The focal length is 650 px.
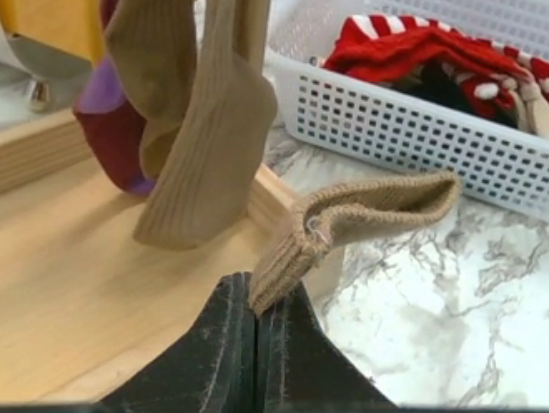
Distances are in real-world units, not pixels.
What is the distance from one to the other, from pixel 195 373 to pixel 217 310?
0.029 m

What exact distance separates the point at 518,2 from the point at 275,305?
637 mm

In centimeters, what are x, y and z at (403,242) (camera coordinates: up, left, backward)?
(-3.0, -10.7, -53.9)

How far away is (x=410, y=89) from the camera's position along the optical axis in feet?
2.007

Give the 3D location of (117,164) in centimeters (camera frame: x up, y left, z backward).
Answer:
(2.9, 10.8, -45.4)

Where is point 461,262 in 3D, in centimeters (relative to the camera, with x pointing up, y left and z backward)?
(-4.6, -15.3, -52.9)

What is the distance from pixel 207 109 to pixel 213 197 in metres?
0.076

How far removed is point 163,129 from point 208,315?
11.23 inches

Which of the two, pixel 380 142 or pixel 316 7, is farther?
pixel 316 7

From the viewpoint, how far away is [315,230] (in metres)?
0.116

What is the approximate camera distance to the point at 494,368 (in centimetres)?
46.2

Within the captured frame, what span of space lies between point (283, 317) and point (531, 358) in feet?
1.361

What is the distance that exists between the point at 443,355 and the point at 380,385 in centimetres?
5.6

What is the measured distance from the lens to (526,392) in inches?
17.77

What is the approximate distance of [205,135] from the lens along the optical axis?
0.362 m

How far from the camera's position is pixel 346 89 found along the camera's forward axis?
20.26 inches

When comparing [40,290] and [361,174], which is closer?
[40,290]

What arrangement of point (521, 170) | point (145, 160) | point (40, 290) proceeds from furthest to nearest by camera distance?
point (521, 170) > point (40, 290) > point (145, 160)

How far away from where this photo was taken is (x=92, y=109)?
0.407m

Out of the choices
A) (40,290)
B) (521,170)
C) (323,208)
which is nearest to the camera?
(323,208)

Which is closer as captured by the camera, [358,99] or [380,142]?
[358,99]

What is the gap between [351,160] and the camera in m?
0.602

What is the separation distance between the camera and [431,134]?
52.7cm
